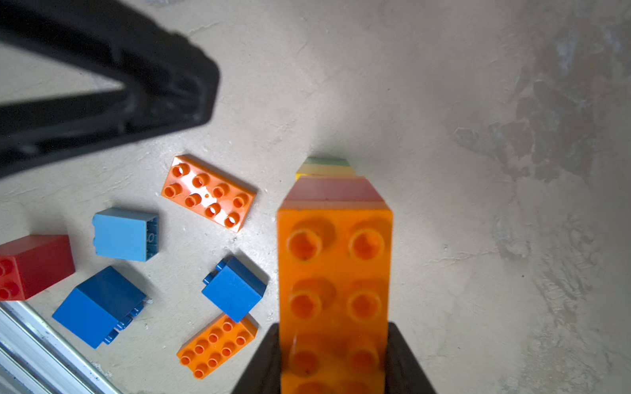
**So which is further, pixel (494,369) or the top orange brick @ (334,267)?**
Farther: pixel (494,369)

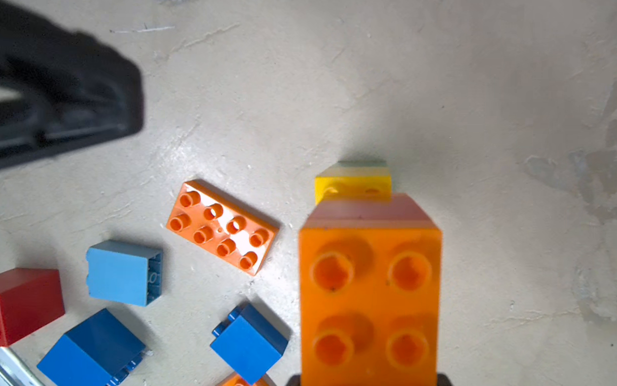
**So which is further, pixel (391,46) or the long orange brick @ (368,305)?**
Farther: pixel (391,46)

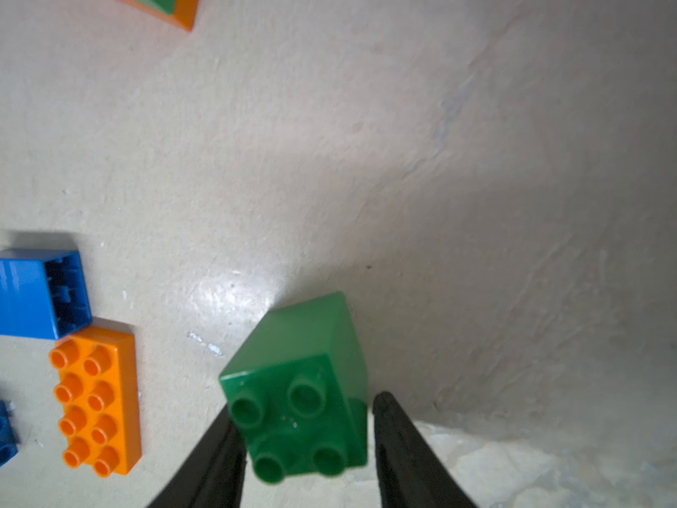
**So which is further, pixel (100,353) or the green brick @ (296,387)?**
Farther: pixel (100,353)

